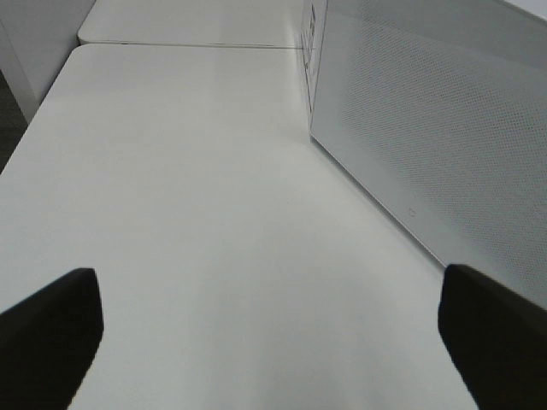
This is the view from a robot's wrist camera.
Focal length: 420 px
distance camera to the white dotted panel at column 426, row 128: 327 mm
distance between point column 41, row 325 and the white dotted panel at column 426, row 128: 299 mm
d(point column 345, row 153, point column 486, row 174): 165 mm
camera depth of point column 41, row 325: 91 mm
